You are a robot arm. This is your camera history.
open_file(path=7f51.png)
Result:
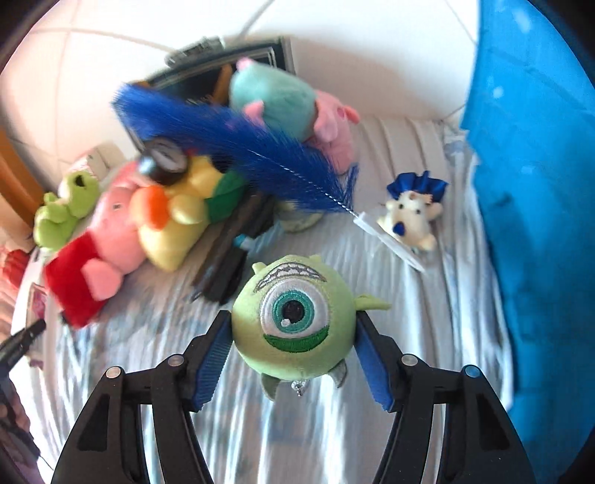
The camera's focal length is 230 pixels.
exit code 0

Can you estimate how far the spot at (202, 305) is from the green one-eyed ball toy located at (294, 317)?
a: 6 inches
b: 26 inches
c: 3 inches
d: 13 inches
a
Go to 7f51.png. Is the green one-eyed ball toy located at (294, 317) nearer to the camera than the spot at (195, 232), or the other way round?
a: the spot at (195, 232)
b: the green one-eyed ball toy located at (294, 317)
b
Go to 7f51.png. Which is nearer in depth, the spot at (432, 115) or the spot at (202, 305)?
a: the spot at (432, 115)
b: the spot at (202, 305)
b
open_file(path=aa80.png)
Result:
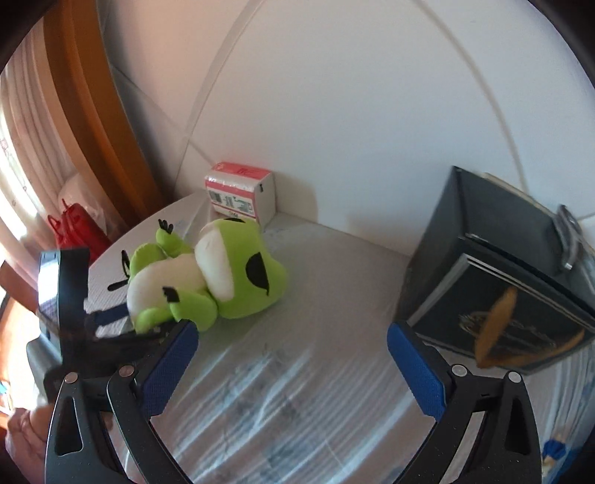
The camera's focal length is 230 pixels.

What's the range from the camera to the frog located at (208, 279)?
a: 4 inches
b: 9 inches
b
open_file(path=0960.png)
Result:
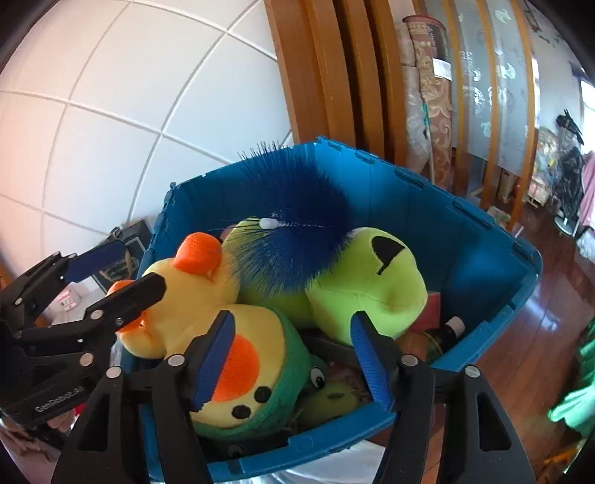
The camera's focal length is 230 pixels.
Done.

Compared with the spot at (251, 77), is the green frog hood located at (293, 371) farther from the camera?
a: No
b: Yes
a
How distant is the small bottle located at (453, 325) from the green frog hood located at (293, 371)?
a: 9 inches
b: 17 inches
a
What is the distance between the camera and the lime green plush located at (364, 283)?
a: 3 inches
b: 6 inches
b
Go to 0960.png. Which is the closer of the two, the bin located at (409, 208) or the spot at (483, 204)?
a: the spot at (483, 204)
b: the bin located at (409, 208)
b
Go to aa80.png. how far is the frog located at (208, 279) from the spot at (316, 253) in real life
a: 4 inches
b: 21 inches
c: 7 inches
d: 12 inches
c
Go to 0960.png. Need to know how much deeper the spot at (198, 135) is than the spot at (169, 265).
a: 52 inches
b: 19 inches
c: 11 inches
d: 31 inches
b
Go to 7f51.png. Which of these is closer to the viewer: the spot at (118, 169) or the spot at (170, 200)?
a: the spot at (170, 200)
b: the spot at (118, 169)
a
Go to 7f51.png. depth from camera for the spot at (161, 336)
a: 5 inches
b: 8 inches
b
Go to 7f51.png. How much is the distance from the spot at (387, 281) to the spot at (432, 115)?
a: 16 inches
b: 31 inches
a
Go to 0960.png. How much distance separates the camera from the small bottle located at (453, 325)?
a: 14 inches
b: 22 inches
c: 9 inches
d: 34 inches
c
